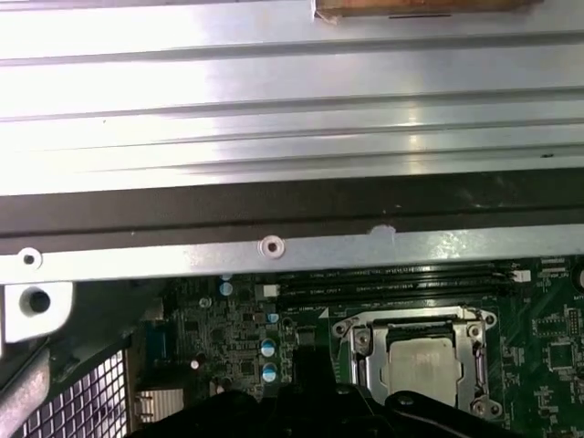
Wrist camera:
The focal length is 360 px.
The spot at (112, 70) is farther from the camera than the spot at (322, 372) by 123 mm.
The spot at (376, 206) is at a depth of 73 mm.
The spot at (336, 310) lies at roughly 222 mm from the camera.
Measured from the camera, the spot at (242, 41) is 248 mm away.
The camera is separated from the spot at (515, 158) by 260 mm.
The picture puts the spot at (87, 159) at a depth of 252 mm.
